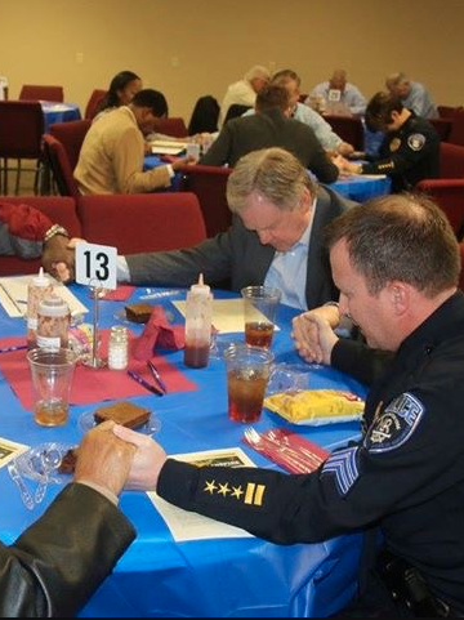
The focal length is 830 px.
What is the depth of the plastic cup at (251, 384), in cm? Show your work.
Opposite edges: (247, 345), (247, 424)
Actual size: about 18.1 cm
Size in pixels = 424 - 345 = 79 px
Depth = focal length * actual size / size in pixels = 830 * 18.1 / 79 = 190.2 cm
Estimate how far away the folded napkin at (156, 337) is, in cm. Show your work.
Opposite edges: (156, 306), (156, 356)
Actual size: about 13.8 cm
Size in pixels = 356 - 306 = 50 px
Depth = focal length * actual size / size in pixels = 830 * 13.8 / 50 = 229.1 cm
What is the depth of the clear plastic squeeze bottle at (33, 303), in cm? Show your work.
Opposite edges: (50, 278), (28, 345)
Actual size: about 19.5 cm
Size in pixels = sqrt((50 - 28)^2 + (345 - 278)^2) = 71 px
Depth = focal length * actual size / size in pixels = 830 * 19.5 / 71 = 228.0 cm
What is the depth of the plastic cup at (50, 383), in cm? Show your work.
Opposite edges: (50, 349), (50, 427)
Actual size: about 17.3 cm
Size in pixels = 427 - 349 = 78 px
Depth = focal length * actual size / size in pixels = 830 * 17.3 / 78 = 184.1 cm
